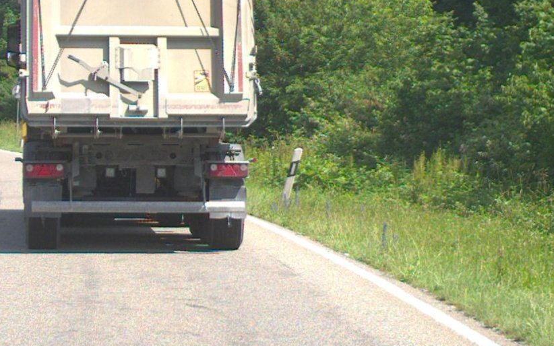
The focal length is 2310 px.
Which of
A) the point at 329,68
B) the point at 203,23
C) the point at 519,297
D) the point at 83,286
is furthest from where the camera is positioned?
the point at 329,68

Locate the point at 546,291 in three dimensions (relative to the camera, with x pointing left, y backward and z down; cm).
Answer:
(-218, -1881, 95)

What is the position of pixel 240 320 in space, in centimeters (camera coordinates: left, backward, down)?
(27, -1698, 108)

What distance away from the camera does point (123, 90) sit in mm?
24045

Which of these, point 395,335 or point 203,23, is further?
point 203,23

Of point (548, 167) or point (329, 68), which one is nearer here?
point (548, 167)

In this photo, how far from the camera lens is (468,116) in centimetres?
4643

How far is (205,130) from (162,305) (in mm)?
8932

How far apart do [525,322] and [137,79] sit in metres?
8.49

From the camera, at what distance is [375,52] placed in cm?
6359

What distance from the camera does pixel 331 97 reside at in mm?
61991

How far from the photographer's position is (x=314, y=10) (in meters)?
68.0

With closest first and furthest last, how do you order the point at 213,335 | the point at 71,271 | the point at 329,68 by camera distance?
the point at 213,335 → the point at 71,271 → the point at 329,68

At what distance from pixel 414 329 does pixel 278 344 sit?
1.61 m

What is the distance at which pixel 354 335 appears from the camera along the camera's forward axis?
16.0 metres

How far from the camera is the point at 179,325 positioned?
54.3 feet

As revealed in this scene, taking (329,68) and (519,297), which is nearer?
(519,297)

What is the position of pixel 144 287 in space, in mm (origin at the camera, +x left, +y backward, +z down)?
(1150, -20059, 985)

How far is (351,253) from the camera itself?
24966mm

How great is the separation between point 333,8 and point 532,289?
4683 cm

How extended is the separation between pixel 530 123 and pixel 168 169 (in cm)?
1775

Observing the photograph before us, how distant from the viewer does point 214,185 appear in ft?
81.5

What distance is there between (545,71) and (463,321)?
2649cm
